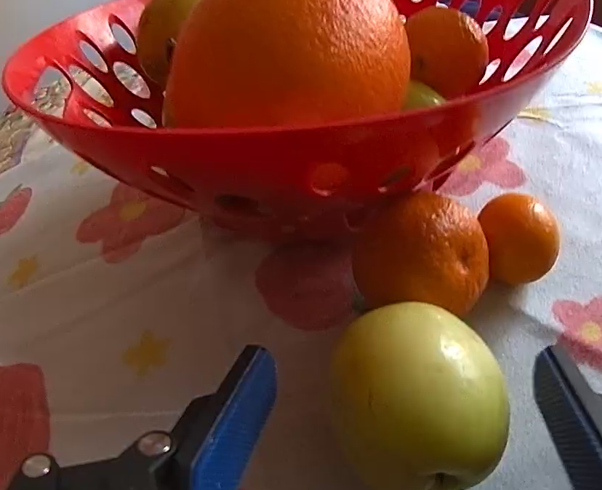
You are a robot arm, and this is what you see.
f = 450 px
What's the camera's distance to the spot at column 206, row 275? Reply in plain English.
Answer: It's about 18.9 cm away.
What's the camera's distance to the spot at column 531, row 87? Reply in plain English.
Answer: It's about 10.1 cm away.
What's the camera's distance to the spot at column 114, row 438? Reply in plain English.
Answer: It's about 14.5 cm away.
